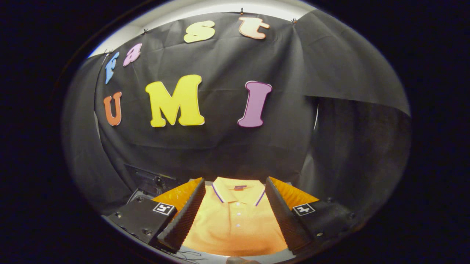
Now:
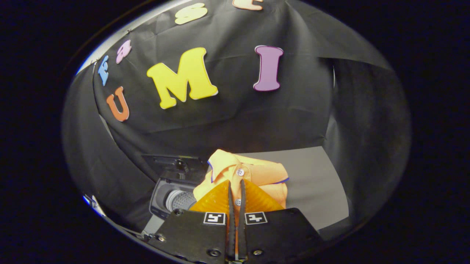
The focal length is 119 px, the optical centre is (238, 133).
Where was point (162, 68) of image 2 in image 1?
[160, 87]
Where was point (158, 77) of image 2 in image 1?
[155, 95]
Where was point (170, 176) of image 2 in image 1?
[147, 189]
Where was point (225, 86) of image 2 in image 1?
[211, 118]
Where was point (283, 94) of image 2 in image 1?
[265, 131]
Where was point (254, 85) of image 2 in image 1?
[238, 120]
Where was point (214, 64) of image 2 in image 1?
[206, 94]
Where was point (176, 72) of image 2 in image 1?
[171, 94]
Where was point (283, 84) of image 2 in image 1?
[266, 121]
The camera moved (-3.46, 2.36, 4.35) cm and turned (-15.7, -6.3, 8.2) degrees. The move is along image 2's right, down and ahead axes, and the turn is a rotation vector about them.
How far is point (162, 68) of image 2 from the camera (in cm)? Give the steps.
In image 1: (160, 87)
Lens distortion: too large to triangulate
Depth ≈ 44.5 cm
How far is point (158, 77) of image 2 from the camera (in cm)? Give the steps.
In image 1: (155, 95)
Lens distortion: too large to triangulate
Depth ≈ 47.4 cm
